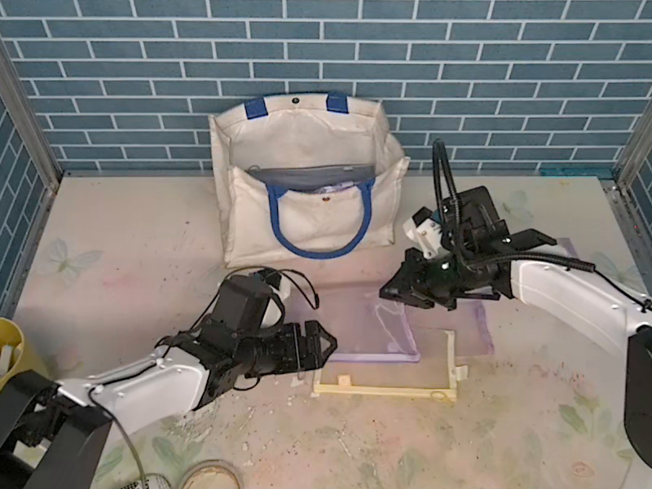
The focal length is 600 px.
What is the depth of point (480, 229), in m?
0.75
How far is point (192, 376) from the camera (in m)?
0.63
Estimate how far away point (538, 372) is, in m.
0.96
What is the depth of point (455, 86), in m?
1.11
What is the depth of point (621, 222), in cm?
119.4
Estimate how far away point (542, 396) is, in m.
0.94
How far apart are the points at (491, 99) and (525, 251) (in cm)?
53.1
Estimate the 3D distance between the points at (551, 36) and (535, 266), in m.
0.55
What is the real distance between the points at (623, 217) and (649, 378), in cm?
80.5
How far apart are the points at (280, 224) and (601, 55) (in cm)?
64.3
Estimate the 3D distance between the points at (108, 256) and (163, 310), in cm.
16.3
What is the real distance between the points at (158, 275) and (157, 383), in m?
0.53
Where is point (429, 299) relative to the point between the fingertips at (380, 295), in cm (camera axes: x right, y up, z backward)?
5.9, 0.3, 8.1
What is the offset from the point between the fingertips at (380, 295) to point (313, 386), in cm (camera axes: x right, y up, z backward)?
-10.2, -14.5, -2.5
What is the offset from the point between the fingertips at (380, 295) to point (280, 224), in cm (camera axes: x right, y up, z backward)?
-15.4, 10.8, -5.1
